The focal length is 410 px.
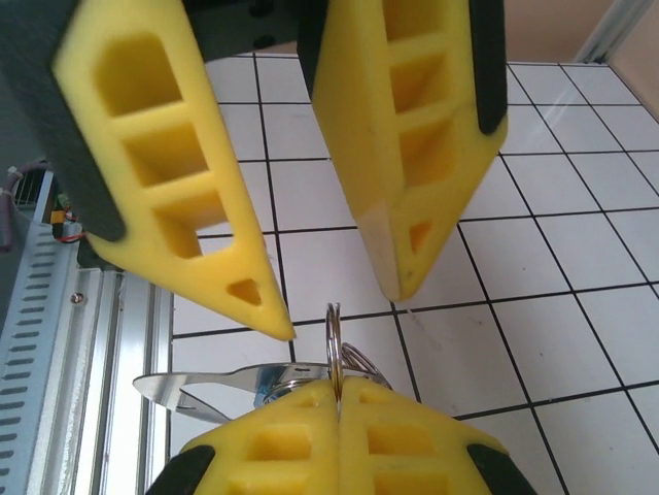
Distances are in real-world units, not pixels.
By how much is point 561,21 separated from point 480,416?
690mm

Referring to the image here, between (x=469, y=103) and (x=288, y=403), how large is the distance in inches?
2.55

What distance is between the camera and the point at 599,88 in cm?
64.9

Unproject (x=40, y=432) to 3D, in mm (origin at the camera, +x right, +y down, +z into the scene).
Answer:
(-208, 130, 290)

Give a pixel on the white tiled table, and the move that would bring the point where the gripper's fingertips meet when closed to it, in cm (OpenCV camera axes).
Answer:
(535, 341), offset (19.5, 5.1, 29.3)

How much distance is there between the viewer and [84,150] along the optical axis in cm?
6.1

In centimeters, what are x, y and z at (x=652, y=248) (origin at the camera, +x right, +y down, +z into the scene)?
(38.1, -0.4, 47.4)

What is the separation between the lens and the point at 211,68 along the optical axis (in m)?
0.537

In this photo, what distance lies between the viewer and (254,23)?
4.03 inches

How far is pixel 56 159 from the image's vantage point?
2.38 inches

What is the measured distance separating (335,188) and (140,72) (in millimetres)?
393

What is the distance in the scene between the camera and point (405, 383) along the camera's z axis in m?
0.347

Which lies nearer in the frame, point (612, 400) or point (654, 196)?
point (612, 400)

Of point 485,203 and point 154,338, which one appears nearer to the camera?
point 154,338

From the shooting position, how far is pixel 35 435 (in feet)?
0.947

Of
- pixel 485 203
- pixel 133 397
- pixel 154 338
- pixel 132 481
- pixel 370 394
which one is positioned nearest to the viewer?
pixel 370 394

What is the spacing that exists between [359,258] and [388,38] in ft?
1.098

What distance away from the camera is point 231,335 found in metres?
0.348

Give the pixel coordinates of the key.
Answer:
[165,387]

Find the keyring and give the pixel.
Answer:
(335,332)
